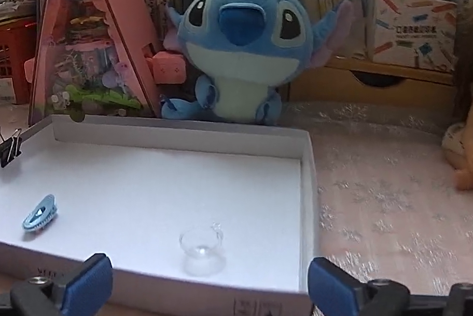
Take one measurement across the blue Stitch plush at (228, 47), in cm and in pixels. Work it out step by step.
Actual size: about 20.0 cm
Endpoints: (164, 44), (331, 54)
Apparent size = sqrt((331 - 164)^2 + (54 - 44)^2) = 167 px
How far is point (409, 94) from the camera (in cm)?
46.0
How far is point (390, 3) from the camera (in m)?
0.427
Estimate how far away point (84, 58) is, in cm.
43.5
